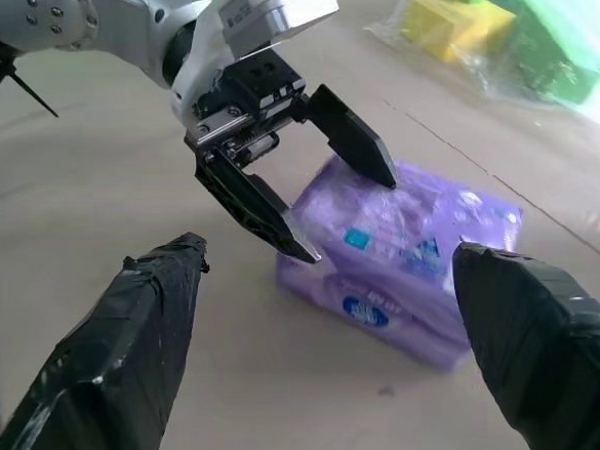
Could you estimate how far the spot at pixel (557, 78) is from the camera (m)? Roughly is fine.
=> 0.42 metres
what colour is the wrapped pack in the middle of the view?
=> Purple
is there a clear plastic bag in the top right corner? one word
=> Yes
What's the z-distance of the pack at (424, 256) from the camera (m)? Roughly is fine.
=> 0.21 metres
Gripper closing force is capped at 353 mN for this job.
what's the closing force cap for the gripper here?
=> The gripper closing force is capped at 353 mN.
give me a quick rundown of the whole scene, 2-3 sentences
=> A purple plastic-wrapped pack lies on a pale surface, with another robot arm's black two-finger gripper reaching down at it. The camera's own black-wrapped fingers show at the lower left and right. A clear bag holding yellow and green items sits at the top right.
